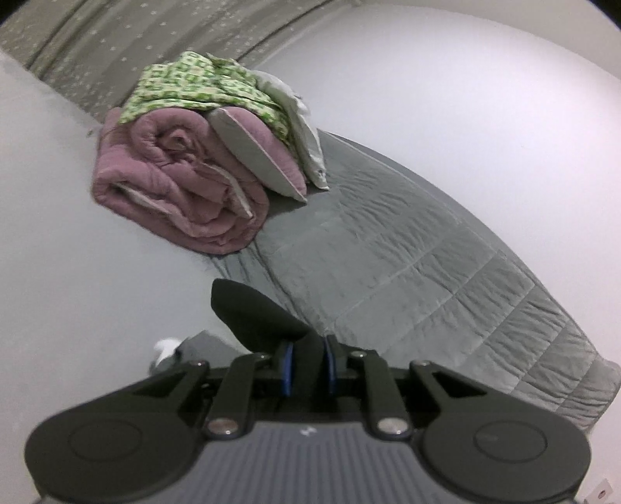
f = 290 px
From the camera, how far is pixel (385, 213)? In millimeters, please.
Around 830 millimeters.
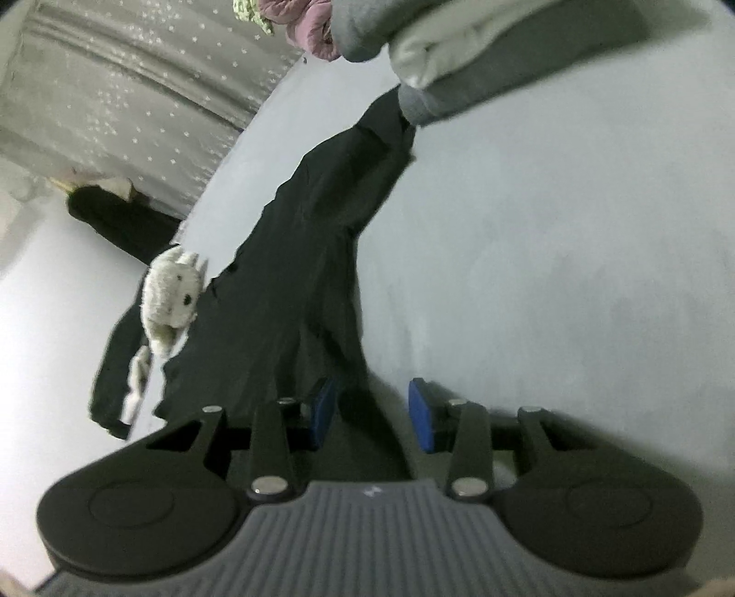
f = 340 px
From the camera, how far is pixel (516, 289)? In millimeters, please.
Around 143 millimeters.
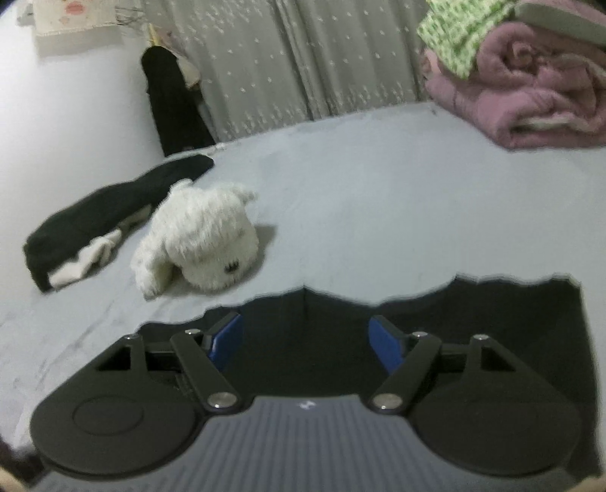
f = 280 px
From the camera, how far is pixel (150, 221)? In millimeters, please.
Around 704 millimeters.
